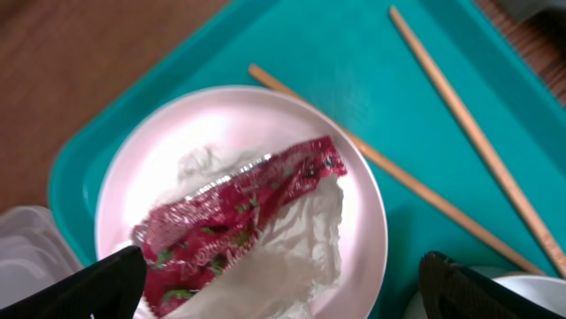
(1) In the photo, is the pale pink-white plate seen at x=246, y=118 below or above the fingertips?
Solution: above
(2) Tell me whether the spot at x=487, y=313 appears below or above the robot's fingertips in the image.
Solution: below
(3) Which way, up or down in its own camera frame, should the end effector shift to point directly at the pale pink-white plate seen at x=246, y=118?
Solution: up
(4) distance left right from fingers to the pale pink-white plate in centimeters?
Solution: left by 2.4cm
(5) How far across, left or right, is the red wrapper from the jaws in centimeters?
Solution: left by 4.8cm
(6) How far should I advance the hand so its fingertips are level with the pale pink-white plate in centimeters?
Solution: 10.9cm
